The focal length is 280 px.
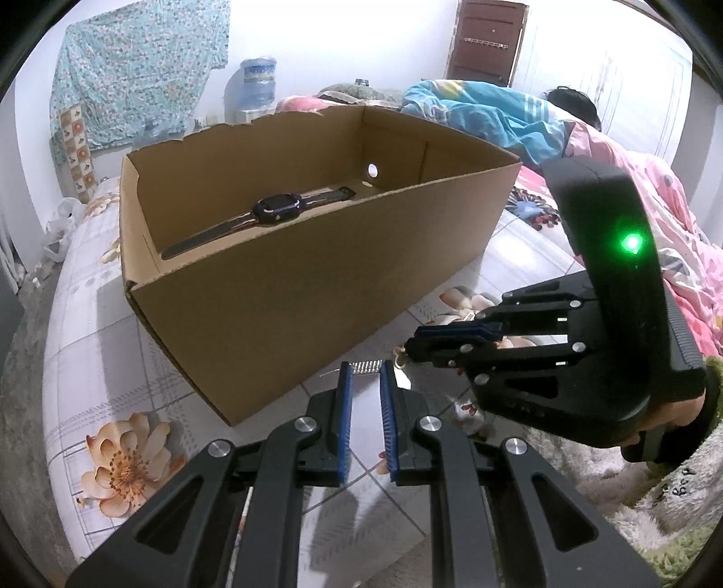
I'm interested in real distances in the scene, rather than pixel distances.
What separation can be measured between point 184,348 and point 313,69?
7.901 ft

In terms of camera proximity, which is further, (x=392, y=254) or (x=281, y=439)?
(x=392, y=254)

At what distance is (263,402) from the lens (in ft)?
0.483

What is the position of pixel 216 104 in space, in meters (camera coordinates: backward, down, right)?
(-1.406, -1.452, -1.051)

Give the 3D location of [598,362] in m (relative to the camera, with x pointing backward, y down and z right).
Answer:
(-0.089, 0.026, 0.106)

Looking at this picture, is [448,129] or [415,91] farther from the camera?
[415,91]

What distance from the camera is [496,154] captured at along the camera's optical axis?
0.727 feet

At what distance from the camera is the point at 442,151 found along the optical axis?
263 millimetres

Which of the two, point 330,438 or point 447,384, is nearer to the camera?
point 330,438

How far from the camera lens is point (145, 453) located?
0.114m

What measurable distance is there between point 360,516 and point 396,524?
0.020 meters

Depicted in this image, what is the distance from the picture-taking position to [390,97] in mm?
771

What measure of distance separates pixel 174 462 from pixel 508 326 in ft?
0.709

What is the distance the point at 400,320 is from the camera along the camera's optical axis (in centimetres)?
21.2

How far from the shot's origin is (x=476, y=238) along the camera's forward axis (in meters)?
0.233

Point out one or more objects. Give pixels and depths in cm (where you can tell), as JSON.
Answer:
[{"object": "pink quilt", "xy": [667, 194]}, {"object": "dark smartwatch", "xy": [276, 209], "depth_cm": 26.9}, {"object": "cardboard box", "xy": [316, 290], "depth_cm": 11.6}, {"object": "small gold trinket", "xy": [398, 357]}, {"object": "floral tiled bedsheet", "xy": [90, 353]}]

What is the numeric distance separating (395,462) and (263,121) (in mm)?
305

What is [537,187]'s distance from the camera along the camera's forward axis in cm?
43.5
